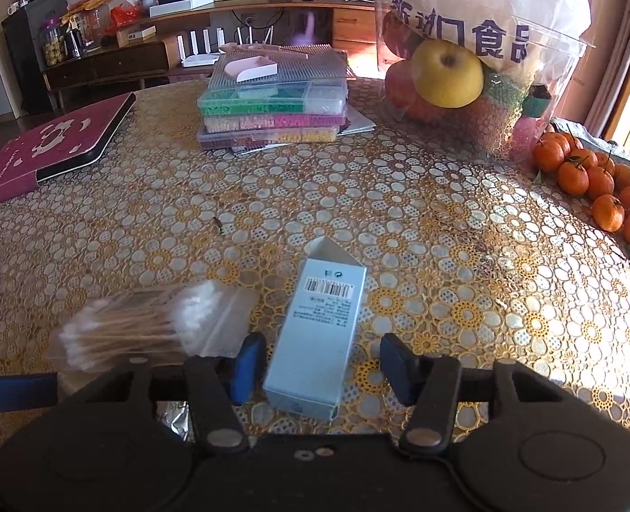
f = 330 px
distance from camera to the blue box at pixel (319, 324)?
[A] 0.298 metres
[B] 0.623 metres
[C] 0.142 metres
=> [C] 0.142 metres
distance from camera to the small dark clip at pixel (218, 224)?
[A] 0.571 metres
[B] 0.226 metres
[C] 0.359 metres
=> [B] 0.226 metres
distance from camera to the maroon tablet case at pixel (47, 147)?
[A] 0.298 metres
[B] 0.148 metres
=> [A] 0.298 metres
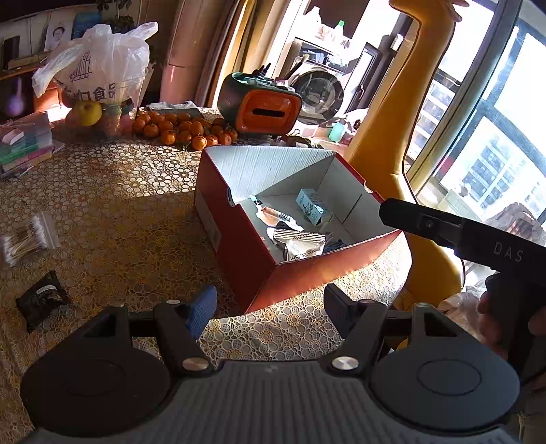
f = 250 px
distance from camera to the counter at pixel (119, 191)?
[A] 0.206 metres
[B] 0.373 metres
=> [B] 0.373 metres
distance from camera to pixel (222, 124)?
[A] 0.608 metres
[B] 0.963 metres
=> [A] 0.608 metres
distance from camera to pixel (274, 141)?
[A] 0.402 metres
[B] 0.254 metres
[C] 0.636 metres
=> [C] 0.636 metres
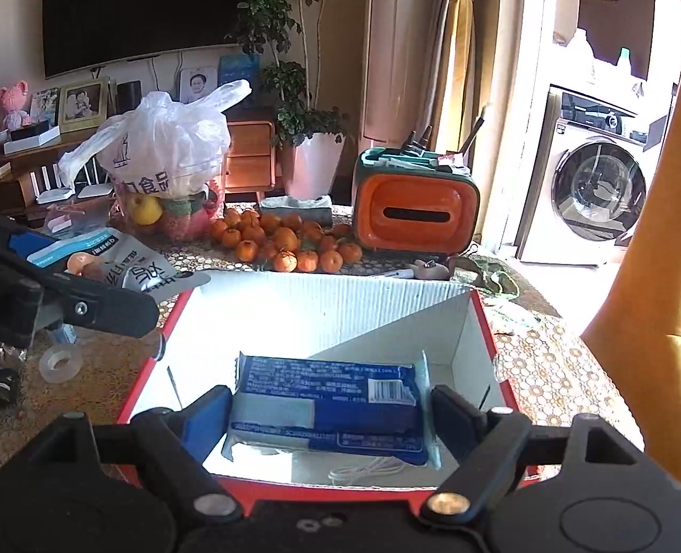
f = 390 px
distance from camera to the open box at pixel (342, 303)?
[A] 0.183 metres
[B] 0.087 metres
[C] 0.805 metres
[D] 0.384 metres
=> [D] 0.384 metres
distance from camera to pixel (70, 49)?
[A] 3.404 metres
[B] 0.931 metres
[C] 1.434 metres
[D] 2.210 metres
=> [C] 1.434 metres
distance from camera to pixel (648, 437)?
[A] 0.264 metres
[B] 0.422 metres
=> [B] 0.422 metres
